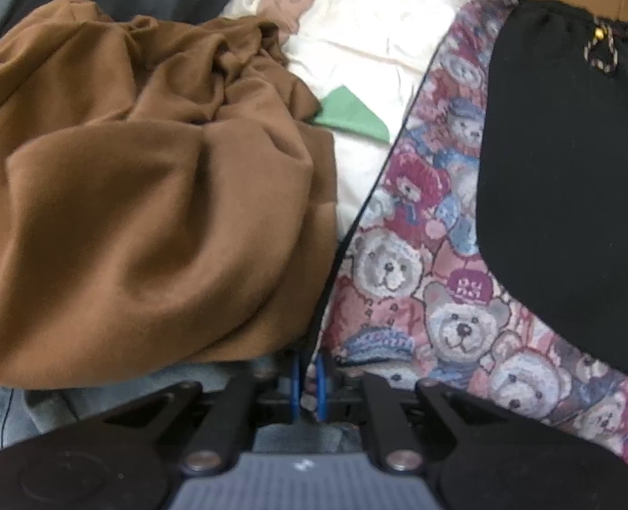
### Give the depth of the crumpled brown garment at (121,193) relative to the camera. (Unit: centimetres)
11.8

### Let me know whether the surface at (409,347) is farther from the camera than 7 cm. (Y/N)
Y

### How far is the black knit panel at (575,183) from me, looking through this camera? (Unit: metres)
0.192

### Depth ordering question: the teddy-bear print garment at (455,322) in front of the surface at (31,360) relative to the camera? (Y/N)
N

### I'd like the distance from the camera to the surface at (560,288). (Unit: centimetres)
16.9

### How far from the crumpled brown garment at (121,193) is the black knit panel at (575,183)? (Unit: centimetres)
27.9

